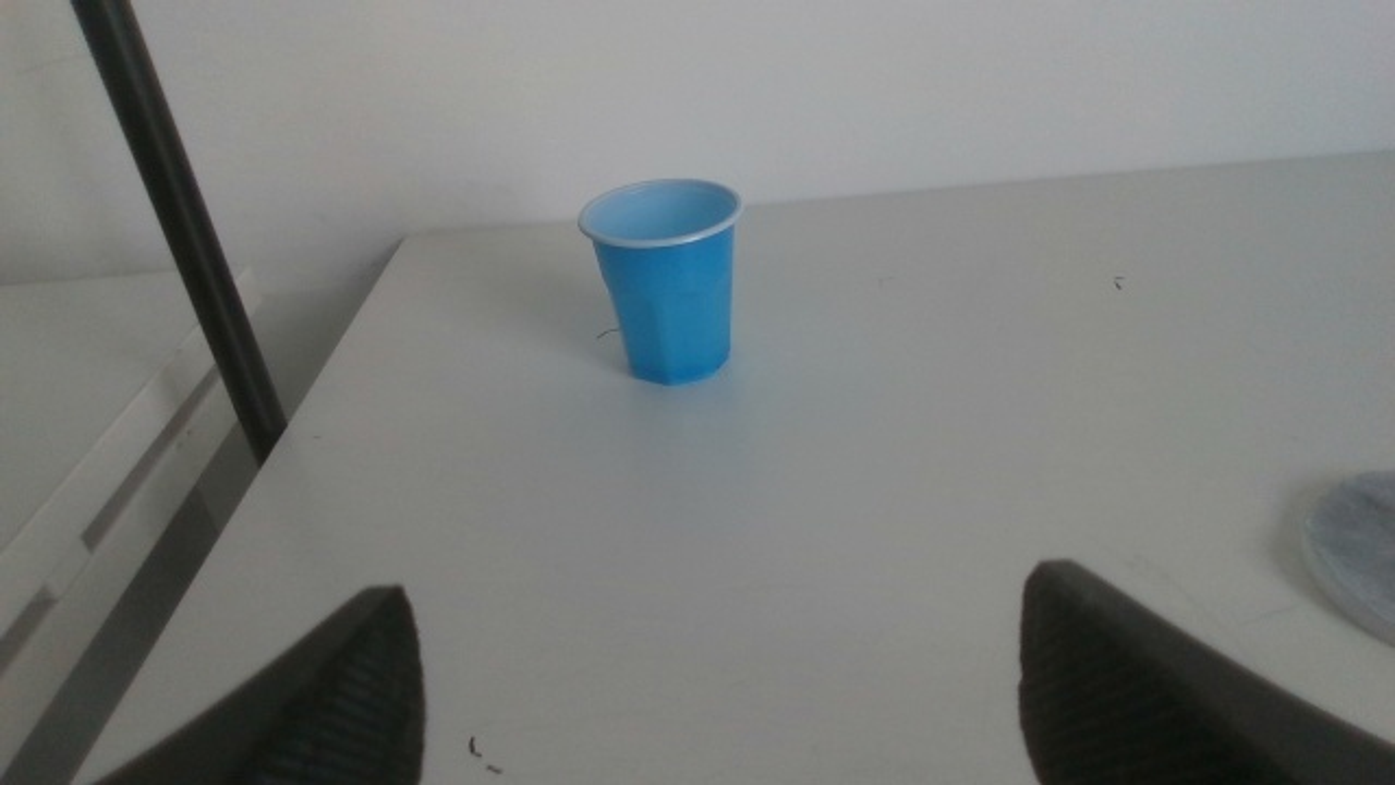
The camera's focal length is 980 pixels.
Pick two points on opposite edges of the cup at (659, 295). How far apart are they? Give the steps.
True span ≈ 9.5 cm
Edge pixels: (659, 179), (659, 382)
Apparent span = 382 - 179 = 203 px
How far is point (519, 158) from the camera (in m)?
0.62
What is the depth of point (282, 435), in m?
0.47
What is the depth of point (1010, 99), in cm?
58.9
